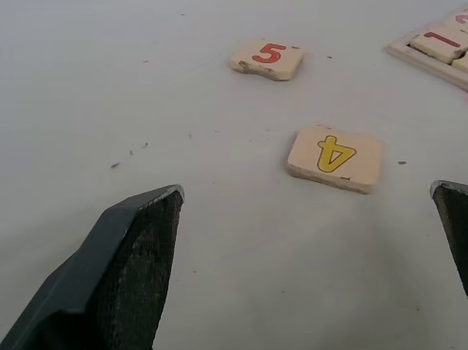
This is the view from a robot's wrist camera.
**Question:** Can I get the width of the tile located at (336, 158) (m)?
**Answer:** 0.034 metres.

